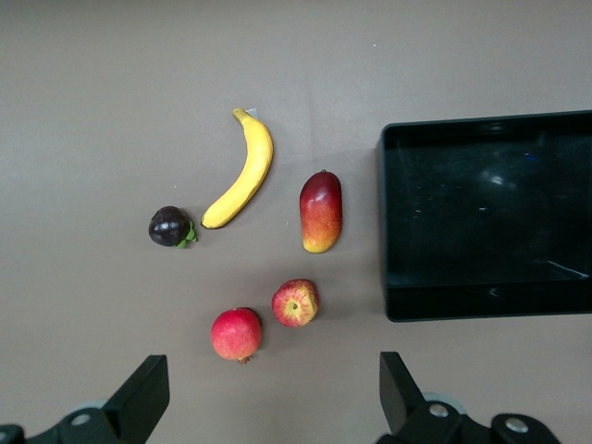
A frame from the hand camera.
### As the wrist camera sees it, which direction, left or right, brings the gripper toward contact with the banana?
Left.

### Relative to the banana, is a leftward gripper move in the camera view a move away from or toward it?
Toward.

